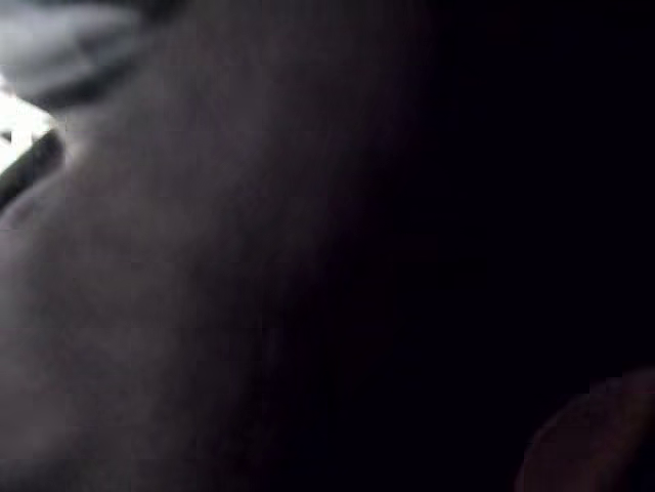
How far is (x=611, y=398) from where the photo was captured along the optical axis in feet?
0.18

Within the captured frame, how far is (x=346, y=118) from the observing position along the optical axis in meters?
0.07

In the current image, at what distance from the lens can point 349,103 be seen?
0.07 m

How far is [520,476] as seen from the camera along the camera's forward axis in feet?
0.19

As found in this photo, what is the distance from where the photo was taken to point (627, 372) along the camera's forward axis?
0.06m

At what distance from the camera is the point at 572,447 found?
5.5cm

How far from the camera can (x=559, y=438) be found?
0.187ft

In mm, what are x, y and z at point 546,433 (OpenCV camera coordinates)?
(44, 33, 59)

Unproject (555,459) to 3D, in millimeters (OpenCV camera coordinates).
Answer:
(43, 37, 56)

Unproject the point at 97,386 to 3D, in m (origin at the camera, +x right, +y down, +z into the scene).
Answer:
(-0.042, 0.024, 0.059)

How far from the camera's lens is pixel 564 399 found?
5.9cm

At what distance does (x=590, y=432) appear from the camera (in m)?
0.05
